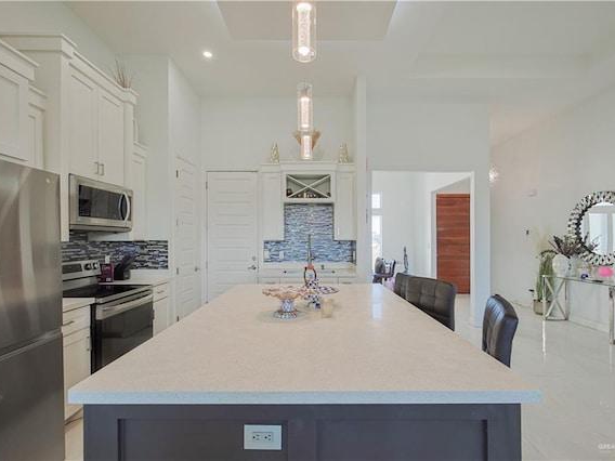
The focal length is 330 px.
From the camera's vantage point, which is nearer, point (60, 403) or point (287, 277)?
point (60, 403)

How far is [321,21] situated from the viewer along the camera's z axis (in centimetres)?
281

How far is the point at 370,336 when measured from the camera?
1.43 m

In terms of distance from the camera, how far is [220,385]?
98 cm

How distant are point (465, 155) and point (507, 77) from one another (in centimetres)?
106

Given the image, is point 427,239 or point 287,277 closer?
point 287,277

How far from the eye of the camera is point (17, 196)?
1.70 meters

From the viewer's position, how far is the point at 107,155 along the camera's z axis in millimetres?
2960

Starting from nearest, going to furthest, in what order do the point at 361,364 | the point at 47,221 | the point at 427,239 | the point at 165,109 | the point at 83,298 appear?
1. the point at 361,364
2. the point at 47,221
3. the point at 83,298
4. the point at 165,109
5. the point at 427,239

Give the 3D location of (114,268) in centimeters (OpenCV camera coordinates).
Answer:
(-197, 39, 345)

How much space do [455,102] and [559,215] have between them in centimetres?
247

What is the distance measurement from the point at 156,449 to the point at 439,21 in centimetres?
384

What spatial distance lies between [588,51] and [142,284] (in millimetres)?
5490

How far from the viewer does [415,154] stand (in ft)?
15.4

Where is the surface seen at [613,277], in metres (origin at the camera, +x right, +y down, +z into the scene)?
(3.67, 0.57, 3.94)

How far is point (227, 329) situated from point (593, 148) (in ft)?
17.9

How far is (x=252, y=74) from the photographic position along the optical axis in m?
4.16

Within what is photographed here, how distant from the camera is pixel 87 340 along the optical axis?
238cm

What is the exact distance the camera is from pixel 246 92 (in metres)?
4.66

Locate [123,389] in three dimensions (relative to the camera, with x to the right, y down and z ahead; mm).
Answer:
(-520, 451, 959)

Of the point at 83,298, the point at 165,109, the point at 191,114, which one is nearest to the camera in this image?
the point at 83,298

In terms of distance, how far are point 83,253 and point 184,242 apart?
3.74ft

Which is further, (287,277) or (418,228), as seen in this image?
(418,228)
